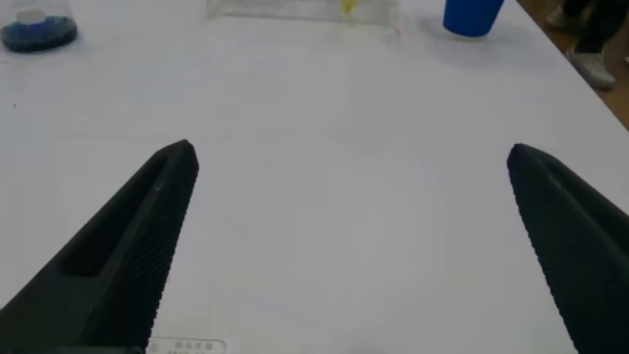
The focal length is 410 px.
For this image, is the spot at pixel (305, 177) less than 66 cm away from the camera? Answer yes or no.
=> yes
